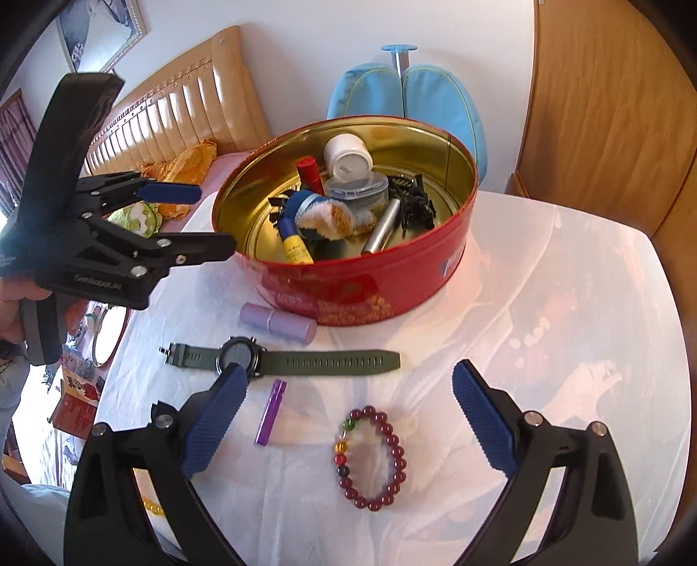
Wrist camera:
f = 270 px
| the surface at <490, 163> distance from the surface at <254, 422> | 1.196m |
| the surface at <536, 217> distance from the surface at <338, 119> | 0.292m |
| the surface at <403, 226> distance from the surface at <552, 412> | 0.238m |
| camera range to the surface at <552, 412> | 0.158m |
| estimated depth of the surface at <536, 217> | 0.273m |
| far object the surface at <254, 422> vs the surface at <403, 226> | The surface at <403, 226> |
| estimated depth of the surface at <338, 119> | 0.307m |
